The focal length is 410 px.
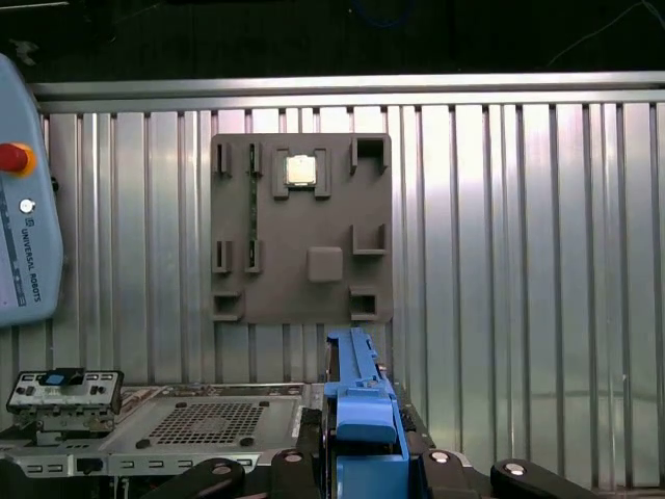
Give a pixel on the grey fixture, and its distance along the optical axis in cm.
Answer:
(302, 230), 46.5 cm

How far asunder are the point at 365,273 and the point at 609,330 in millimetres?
294

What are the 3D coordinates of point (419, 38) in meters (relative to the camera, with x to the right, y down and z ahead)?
(0.276, -0.687, 1.304)

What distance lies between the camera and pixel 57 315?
472 millimetres

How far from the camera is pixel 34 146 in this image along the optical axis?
1.424 ft

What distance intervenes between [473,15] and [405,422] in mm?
1497

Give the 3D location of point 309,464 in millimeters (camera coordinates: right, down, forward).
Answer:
(-6, 55, 106)

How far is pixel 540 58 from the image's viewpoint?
1.315 meters

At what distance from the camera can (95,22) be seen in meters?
1.214

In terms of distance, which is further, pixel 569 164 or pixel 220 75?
pixel 220 75

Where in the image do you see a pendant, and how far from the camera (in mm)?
(21, 208), 434 mm

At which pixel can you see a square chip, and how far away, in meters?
(302, 169), 0.455 meters

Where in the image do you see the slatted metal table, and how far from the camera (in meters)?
(520, 261), 0.476 meters

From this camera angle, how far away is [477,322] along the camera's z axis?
1.557 ft

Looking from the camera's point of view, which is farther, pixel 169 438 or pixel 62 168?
pixel 62 168

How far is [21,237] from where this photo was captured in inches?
17.15

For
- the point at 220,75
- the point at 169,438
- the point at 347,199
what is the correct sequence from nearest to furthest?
the point at 169,438, the point at 347,199, the point at 220,75

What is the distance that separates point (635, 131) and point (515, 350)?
29.5 cm

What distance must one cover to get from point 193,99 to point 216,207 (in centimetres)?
13.0

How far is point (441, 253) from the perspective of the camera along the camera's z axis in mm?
476

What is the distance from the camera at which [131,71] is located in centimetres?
129.0
